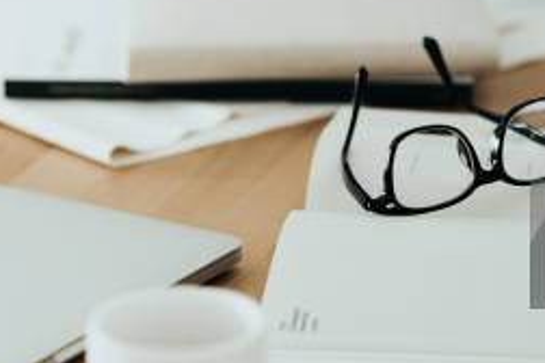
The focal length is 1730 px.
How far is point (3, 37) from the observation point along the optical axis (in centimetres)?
134

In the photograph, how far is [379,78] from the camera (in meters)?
1.20

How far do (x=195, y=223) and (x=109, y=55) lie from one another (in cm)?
31

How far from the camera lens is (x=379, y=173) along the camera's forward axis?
1009 mm

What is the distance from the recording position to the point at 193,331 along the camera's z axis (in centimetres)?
73

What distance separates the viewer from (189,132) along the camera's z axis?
1155 millimetres

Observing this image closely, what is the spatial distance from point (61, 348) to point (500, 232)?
24 cm

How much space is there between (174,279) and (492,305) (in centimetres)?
17

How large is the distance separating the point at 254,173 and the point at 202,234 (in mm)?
144

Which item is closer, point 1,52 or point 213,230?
point 213,230

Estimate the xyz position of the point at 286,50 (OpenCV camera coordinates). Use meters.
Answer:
(0.01, -0.09, 1.20)

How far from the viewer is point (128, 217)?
98 centimetres

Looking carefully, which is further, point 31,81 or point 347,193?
point 31,81

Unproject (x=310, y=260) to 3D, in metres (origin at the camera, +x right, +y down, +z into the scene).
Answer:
(0.02, 0.04, 0.89)

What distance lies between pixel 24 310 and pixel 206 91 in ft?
1.20

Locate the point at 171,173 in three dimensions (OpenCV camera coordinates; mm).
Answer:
(-63, -5, 1096)

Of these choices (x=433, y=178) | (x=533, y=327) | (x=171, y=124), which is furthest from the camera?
(x=171, y=124)

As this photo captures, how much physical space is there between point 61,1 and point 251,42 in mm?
277

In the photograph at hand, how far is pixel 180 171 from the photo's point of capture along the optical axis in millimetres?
1100

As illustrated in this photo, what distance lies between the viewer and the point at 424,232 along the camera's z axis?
93 cm

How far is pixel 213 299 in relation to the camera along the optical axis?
28.9 inches

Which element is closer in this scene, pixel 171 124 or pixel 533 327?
pixel 533 327

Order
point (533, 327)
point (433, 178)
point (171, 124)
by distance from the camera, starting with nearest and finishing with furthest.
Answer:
point (533, 327) < point (433, 178) < point (171, 124)
